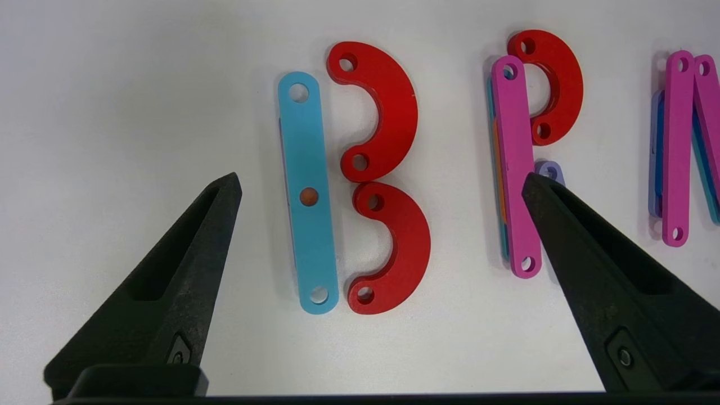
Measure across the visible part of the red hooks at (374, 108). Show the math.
Actual size ~ 6.8 cm
Opposite edges: (366, 44), (384, 174)
Size in the image = sqrt((384 - 366)**2 + (174 - 44)**2) = 131 px
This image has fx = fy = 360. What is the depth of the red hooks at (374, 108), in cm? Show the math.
Depth = focal length * actual size / size in the image = 360 * 6.8 / 131 = 18.7 cm
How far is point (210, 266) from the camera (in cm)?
9.3
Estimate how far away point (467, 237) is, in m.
0.22
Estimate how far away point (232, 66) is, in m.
0.18
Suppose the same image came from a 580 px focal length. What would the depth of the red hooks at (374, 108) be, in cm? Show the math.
Depth = focal length * actual size / size in the image = 580 * 6.8 / 131 = 30.1 cm
